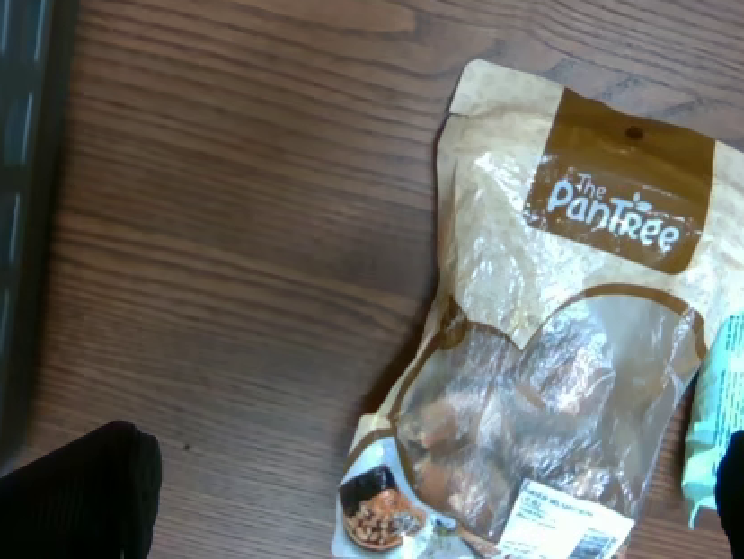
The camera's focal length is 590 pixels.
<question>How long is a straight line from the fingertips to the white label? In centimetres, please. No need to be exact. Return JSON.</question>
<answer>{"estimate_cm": 19}</answer>
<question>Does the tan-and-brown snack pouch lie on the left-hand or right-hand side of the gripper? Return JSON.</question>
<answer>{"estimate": "right"}</answer>
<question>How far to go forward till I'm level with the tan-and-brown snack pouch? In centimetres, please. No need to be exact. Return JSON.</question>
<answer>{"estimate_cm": 14}</answer>
